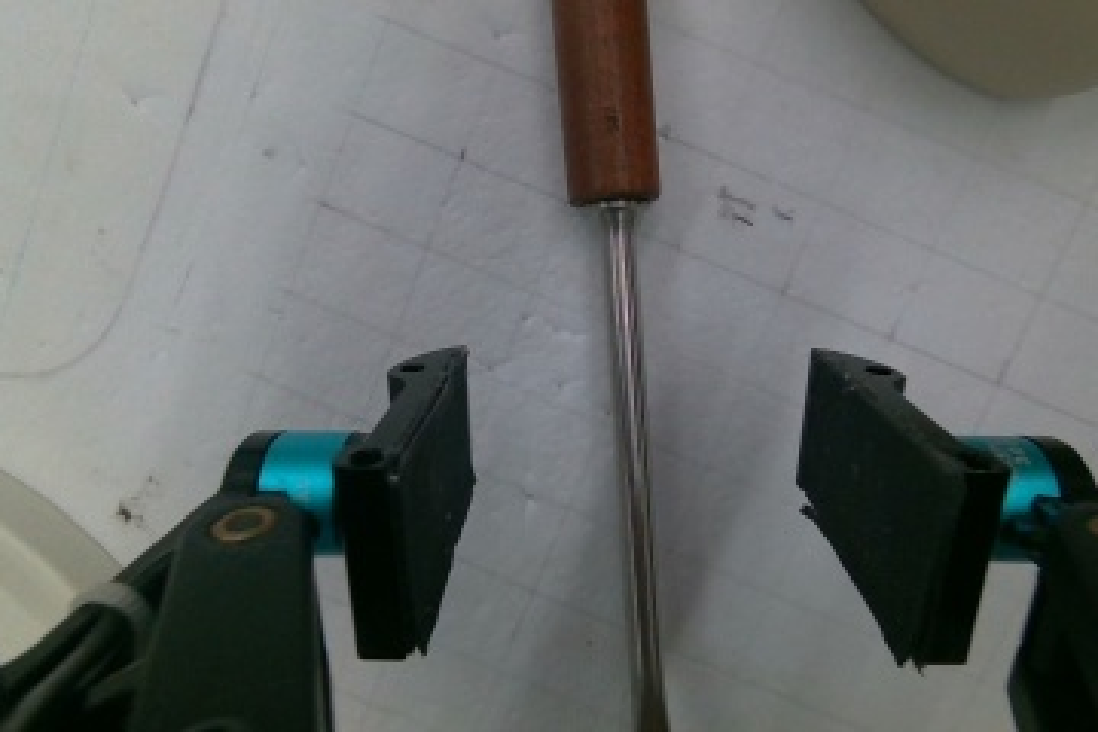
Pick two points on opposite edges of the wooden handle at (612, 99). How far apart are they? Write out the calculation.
True span: about 1.6 cm
Endpoints: (562, 103), (651, 97)
Span in the image = sqrt((651 - 562)^2 + (103 - 97)^2) = 89 px
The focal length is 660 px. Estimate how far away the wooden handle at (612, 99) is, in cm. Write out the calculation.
Distance from the camera = focal length * true span / span in the image = 660 * 1.6 / 89 = 11.9 cm
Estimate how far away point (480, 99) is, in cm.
13.2
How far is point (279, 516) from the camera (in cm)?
6.7
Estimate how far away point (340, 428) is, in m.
0.141
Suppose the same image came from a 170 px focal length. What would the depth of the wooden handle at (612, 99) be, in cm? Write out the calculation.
Distance from the camera = focal length * true span / span in the image = 170 * 1.6 / 89 = 3.1 cm
